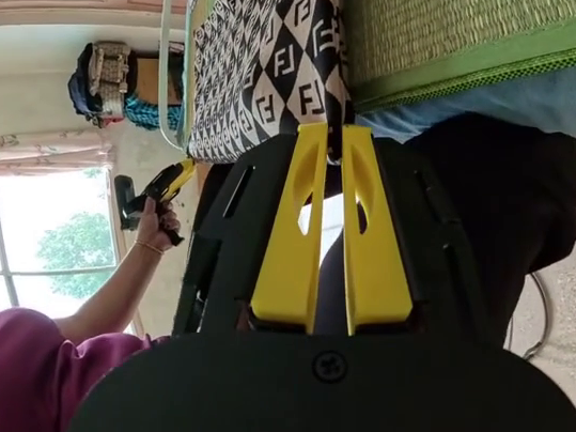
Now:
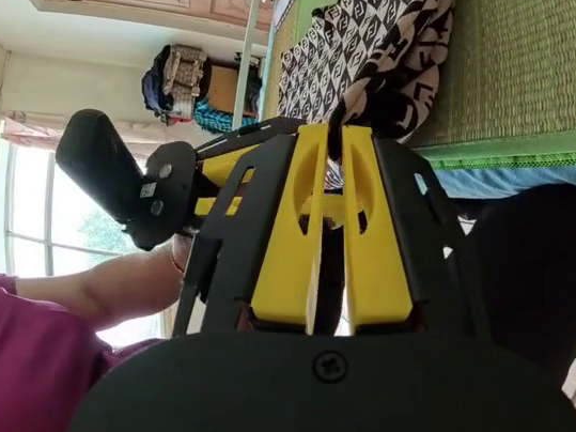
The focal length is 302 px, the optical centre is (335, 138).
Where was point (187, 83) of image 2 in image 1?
[114, 80]
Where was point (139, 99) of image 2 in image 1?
[68, 105]
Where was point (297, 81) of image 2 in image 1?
[209, 57]
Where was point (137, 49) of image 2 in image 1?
[59, 52]
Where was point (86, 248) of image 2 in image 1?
[47, 272]
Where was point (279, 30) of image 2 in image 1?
[194, 10]
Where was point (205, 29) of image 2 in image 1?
[125, 21]
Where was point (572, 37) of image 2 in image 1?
out of view
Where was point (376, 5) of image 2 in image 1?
out of view
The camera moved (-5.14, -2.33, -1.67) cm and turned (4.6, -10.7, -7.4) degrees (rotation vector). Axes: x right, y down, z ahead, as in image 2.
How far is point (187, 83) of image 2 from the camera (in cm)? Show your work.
Match in image 1: (114, 80)
Lens distortion: too large to triangulate
Depth ≈ 247.2 cm
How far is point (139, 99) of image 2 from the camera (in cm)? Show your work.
Match in image 1: (68, 105)
Lens distortion: too large to triangulate
Depth ≈ 296.2 cm
